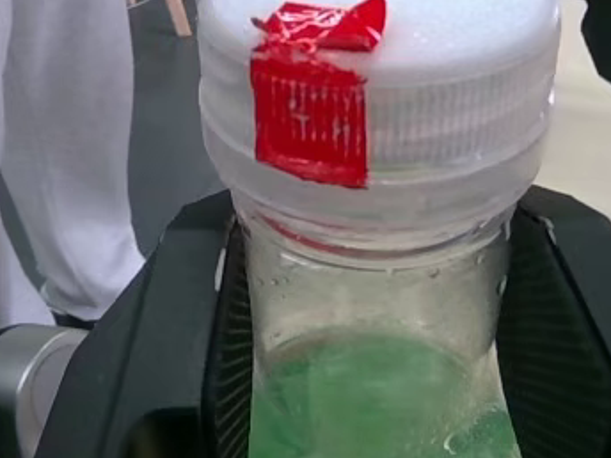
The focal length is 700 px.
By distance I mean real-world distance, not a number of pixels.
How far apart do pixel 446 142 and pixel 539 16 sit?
15 mm

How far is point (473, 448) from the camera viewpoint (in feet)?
0.31

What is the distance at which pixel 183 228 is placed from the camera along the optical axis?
0.08 m

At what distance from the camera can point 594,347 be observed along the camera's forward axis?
6.4 centimetres

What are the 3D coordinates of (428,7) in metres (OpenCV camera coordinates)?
(0.012, -0.021, 0.064)

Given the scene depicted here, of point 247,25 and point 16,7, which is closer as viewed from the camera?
point 247,25

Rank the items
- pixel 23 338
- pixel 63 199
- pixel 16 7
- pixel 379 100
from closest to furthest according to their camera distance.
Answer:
1. pixel 379 100
2. pixel 23 338
3. pixel 16 7
4. pixel 63 199

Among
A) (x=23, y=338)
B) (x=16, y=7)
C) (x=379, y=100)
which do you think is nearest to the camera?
(x=379, y=100)

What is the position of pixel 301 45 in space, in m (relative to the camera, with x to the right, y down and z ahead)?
(0.000, -0.016, 0.061)

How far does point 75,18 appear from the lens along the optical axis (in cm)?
78.5

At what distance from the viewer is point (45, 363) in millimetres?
400

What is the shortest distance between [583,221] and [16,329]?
0.40 m

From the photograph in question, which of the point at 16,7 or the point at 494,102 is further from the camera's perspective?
the point at 16,7

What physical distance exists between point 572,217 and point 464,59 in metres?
0.03

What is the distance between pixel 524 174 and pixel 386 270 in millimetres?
17

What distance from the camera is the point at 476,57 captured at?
6.0 cm

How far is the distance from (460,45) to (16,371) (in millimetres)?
387

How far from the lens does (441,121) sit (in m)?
0.06

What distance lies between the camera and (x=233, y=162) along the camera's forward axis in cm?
7.0

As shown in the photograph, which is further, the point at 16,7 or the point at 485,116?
the point at 16,7

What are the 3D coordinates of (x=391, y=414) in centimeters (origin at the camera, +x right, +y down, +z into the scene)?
(1.1, 2.3, 9.0)

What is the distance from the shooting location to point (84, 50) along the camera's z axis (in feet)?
2.70
